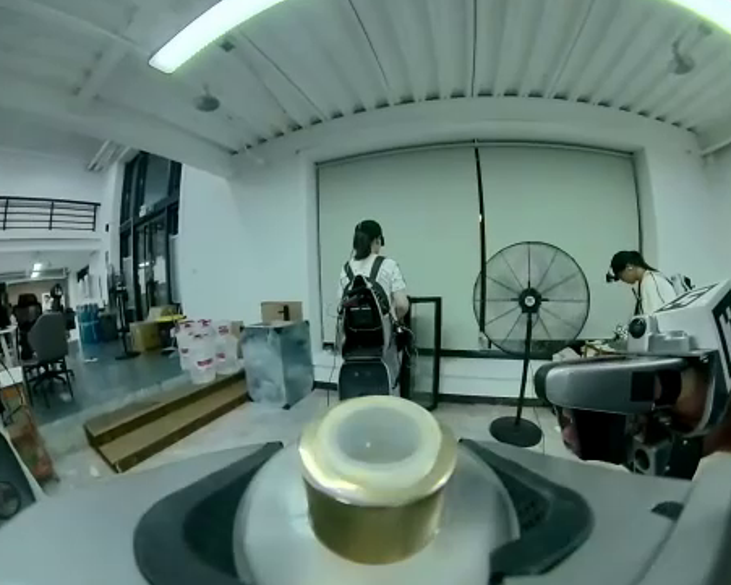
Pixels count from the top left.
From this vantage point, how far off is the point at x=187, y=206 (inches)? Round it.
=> 131 inches
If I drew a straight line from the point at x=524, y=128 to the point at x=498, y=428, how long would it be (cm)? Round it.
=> 268 centimeters
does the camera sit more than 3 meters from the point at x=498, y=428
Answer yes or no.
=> No
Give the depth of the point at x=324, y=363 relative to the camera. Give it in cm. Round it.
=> 262 centimeters
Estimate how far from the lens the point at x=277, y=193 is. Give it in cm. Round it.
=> 275 centimeters
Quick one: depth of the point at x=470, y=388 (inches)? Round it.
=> 83 inches
